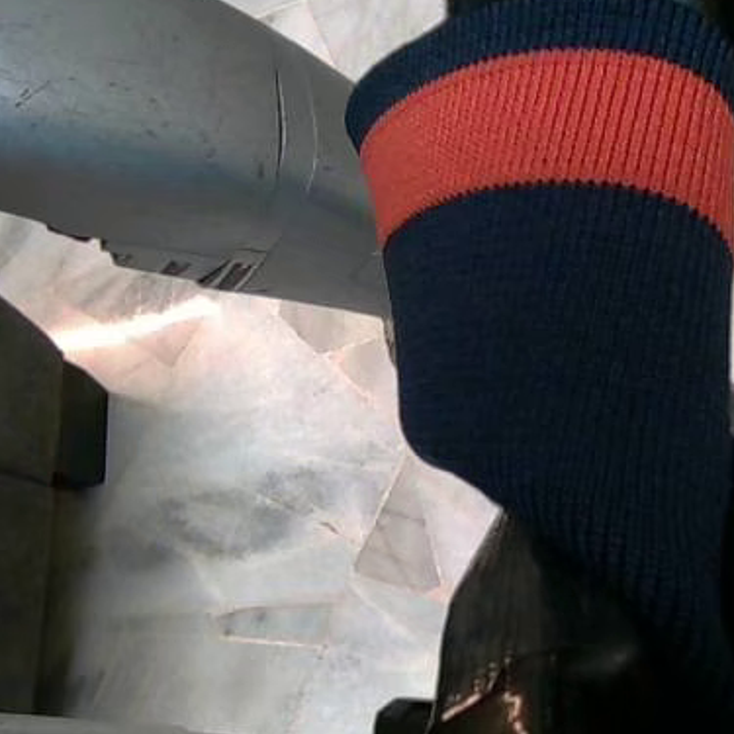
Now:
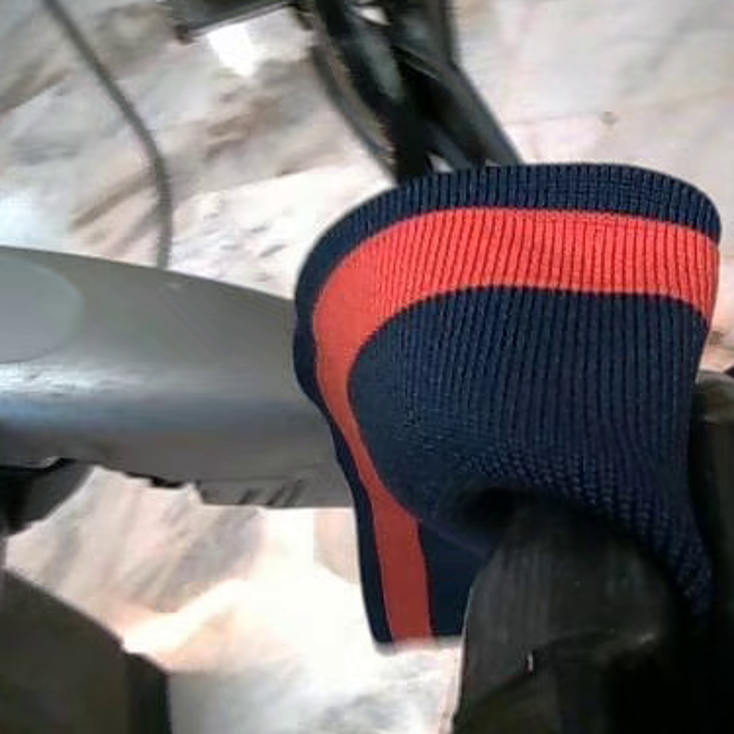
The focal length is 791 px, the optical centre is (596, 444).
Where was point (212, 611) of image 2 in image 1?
[163, 342]
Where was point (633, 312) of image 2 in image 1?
moved
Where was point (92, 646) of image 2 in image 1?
[27, 354]
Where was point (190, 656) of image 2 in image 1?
[134, 383]
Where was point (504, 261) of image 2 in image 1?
moved
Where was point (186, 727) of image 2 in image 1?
[121, 453]
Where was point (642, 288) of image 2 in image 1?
moved
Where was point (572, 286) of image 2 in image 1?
moved
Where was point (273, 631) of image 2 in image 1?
[224, 379]
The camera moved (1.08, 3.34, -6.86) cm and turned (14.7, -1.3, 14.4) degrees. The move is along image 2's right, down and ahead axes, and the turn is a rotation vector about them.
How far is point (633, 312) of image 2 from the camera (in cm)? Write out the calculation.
Match in image 1: it moved, so can't triangulate
Estimated depth: about 6.9 cm
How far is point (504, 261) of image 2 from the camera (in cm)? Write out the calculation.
Match in image 1: it moved, so can't triangulate
Estimated depth: about 6.9 cm
